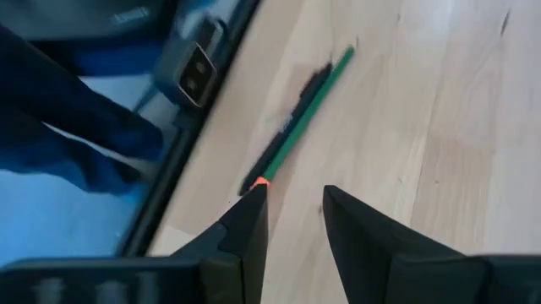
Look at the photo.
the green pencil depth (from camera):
25.1cm.
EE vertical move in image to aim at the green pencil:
Up.
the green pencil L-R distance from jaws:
Right: 4.8cm.
